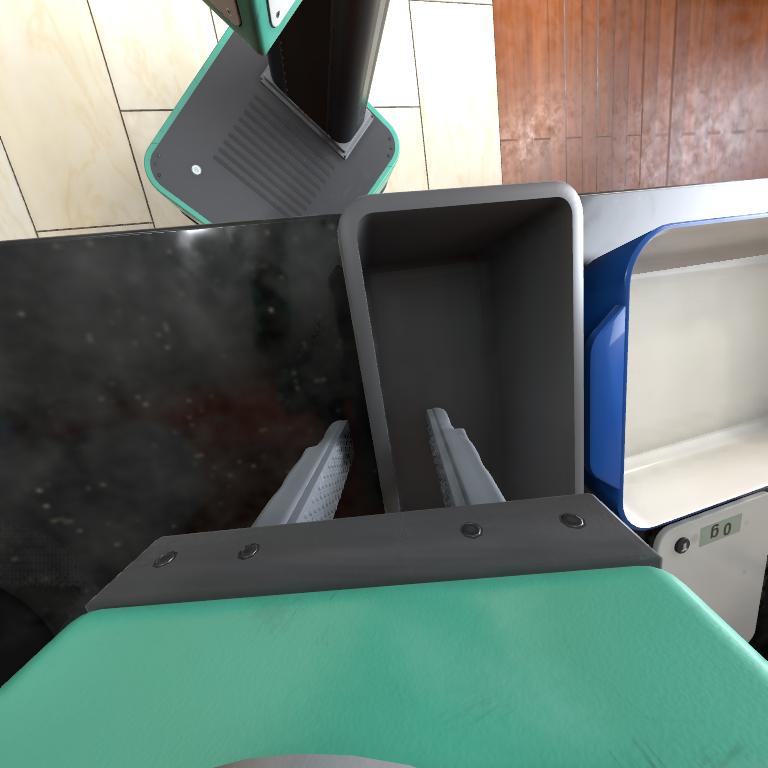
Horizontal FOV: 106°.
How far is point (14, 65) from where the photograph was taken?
776mm

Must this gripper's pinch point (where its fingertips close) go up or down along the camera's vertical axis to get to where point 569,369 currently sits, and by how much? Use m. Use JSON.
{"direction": "up", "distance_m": 0.039}

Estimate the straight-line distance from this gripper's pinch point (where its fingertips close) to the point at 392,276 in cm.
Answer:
10.7

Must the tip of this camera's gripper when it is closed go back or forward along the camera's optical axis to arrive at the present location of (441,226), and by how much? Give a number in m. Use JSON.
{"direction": "back", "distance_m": 0.029}

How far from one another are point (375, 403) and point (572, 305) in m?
0.122

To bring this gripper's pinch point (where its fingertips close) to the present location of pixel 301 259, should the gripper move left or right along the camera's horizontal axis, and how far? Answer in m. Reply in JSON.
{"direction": "left", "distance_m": 0.058}

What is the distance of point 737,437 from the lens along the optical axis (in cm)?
29.8

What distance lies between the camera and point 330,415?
0.212 m

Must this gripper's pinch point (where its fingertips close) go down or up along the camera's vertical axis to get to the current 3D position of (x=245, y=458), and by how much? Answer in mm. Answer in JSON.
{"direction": "down", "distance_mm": 22}

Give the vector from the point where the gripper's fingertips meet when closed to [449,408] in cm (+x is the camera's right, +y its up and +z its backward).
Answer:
(4.9, 1.1, -4.7)

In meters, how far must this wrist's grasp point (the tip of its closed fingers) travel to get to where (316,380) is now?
0.065

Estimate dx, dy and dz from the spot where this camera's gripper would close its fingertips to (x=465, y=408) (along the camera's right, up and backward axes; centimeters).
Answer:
(6.2, 1.1, -5.0)

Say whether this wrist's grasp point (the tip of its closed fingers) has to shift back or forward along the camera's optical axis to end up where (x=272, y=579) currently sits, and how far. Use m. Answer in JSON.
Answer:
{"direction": "back", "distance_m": 0.126}

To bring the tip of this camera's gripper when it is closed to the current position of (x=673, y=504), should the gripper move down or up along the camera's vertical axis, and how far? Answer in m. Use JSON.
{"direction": "down", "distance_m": 0.069}

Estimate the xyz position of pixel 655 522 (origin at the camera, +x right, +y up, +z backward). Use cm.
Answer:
(21.1, -10.8, -22.4)

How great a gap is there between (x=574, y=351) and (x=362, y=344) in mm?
122

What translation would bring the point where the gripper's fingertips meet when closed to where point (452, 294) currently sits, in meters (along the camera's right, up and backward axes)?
(0.047, 0.097, -0.030)

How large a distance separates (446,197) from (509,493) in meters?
0.225

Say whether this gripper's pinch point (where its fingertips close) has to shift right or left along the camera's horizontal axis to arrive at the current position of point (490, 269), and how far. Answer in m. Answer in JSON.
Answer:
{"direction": "right", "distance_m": 0.074}

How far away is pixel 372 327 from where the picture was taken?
0.669ft
